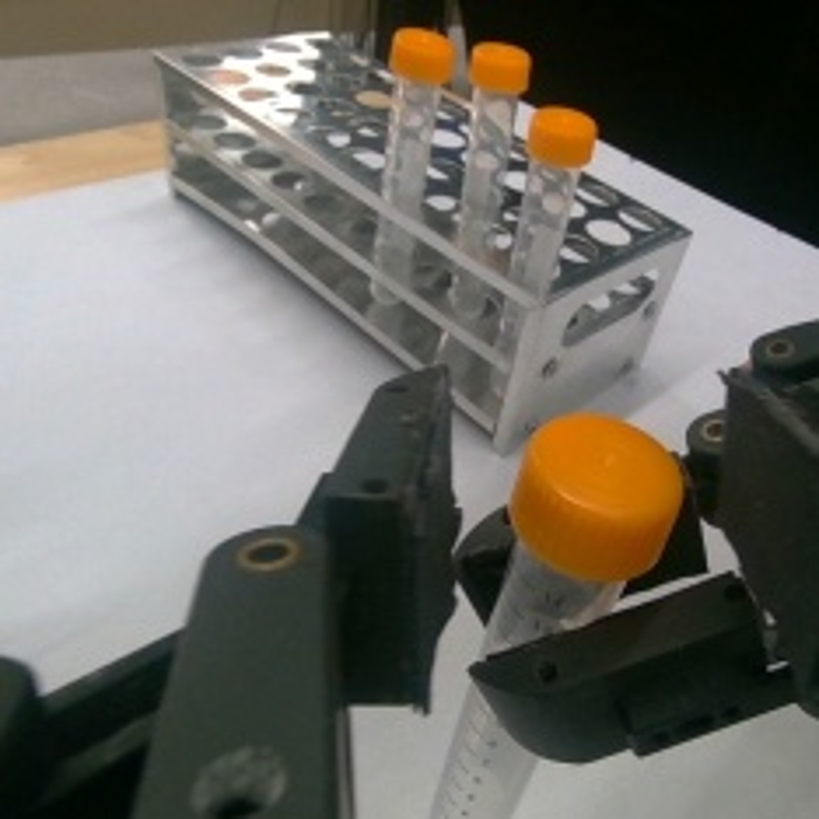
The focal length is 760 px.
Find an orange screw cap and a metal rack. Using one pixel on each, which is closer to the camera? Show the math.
Orange screw cap: pixel (596, 498), depth ≈ 9.2 cm
Metal rack: pixel (281, 99), depth ≈ 34.1 cm
Depths: 9.2 < 34.1
Closer: orange screw cap
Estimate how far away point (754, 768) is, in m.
0.23
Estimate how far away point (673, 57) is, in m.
1.18
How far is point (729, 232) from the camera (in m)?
0.50
